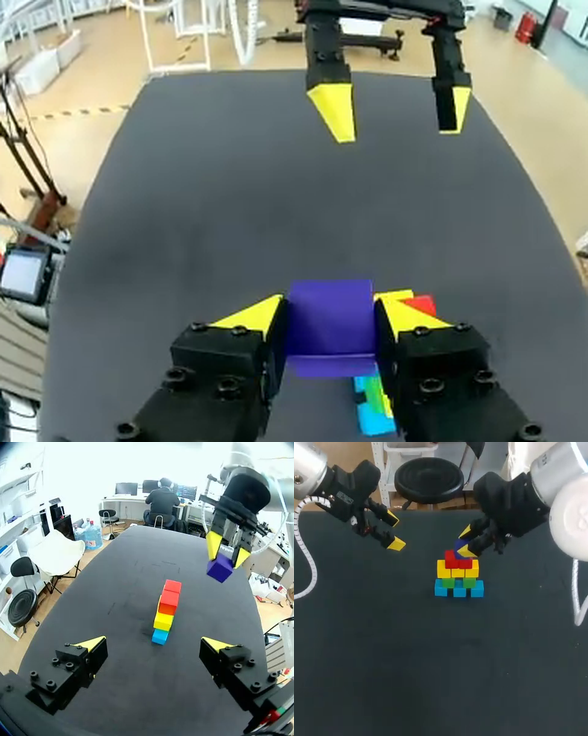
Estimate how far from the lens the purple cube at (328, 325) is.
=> roughly 101 mm
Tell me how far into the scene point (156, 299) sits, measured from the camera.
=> roughly 313 mm
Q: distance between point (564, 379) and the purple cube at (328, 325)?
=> roughly 356 mm
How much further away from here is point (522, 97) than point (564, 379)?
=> roughly 1764 mm
